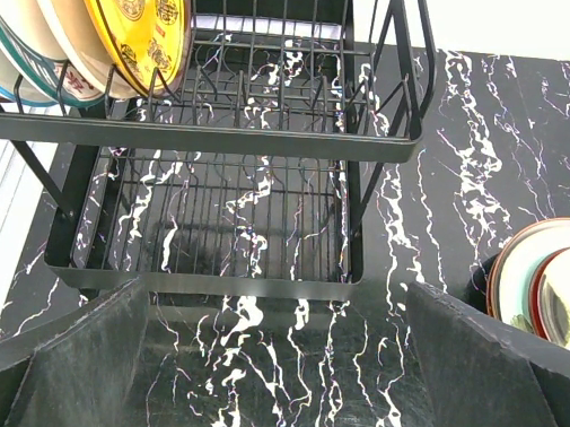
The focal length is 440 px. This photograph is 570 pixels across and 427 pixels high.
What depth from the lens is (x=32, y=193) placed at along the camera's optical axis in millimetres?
484

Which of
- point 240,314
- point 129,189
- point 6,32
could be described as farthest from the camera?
point 129,189

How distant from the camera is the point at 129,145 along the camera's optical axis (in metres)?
0.239

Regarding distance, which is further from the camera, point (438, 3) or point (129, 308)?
point (438, 3)

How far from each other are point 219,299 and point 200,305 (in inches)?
0.77

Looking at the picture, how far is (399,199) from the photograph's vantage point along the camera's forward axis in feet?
1.683

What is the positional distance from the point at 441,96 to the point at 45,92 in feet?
1.691

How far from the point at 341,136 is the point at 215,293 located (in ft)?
0.774

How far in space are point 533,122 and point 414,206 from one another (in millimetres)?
229

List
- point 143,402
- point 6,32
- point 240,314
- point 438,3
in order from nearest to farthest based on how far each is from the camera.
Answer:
point 6,32
point 143,402
point 240,314
point 438,3

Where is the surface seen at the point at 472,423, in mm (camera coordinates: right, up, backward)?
(43, -48, -97)

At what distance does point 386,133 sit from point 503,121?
16.6 centimetres

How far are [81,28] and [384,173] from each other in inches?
14.86

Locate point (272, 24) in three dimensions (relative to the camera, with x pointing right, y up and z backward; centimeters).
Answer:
(-1.7, 26.0, -62.0)

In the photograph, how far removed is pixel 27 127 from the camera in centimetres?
22.8

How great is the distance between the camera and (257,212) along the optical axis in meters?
0.491

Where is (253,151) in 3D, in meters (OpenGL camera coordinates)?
(-0.017, 0.033, -0.242)

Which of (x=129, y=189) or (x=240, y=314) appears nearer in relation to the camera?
(x=240, y=314)

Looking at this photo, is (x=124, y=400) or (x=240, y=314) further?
(x=240, y=314)

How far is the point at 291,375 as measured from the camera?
40.3 centimetres

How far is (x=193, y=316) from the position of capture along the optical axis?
1.395 ft

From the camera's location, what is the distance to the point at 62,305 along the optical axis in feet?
1.384

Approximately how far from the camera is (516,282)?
0.416m
